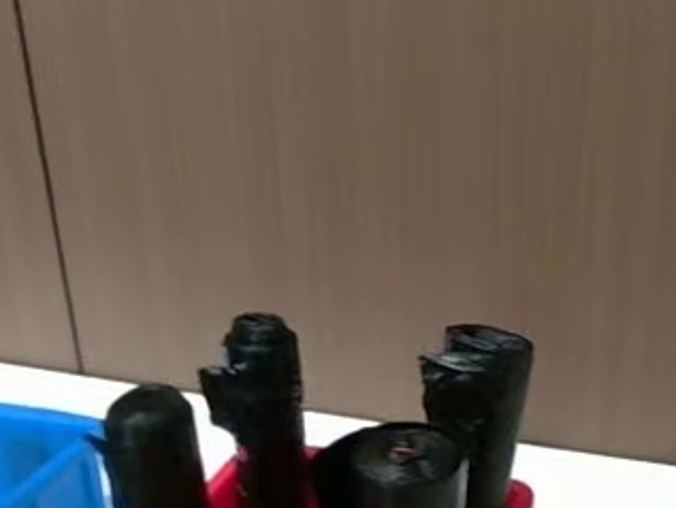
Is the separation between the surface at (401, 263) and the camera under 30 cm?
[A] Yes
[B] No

B

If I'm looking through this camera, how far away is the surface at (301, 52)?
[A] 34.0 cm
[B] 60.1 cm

B

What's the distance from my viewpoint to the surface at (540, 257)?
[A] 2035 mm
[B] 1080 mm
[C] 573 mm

C

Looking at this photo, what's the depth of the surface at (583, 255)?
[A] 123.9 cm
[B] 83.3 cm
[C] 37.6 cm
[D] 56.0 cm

D

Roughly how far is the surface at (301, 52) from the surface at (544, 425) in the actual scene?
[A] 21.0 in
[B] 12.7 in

B

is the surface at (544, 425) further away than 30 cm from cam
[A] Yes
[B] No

A

